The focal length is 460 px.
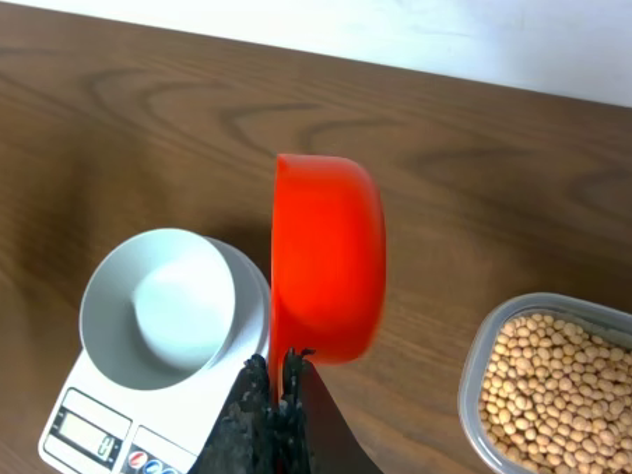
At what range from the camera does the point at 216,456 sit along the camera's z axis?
0.206 ft

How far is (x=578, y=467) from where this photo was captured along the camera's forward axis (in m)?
0.28

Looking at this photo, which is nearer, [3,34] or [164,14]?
[164,14]

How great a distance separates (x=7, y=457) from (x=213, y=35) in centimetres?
48.9

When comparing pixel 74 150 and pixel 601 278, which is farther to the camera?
pixel 74 150

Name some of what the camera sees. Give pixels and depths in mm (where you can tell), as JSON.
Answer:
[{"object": "beans", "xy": [576, 396], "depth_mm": 297}, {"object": "red scoop", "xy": [327, 262], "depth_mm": 103}, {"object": "clear tub", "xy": [474, 388]}]

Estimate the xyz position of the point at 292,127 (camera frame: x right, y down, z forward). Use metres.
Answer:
(-0.025, -0.113, 0.469)

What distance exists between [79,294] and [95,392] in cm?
10.7

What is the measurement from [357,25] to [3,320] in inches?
18.01

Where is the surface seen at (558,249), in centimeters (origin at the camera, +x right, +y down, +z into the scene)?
(19.7, 1.0, 39.4)

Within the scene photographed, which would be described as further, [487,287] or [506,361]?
[487,287]

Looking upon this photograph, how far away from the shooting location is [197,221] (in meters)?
0.44

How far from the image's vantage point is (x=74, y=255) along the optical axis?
0.44 meters

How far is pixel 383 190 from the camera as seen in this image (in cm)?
43.1

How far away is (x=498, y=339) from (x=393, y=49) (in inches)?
11.95

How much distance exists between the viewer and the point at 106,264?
1.094 ft

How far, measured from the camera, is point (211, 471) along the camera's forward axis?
5.9cm

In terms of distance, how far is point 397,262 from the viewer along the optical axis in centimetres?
40.3
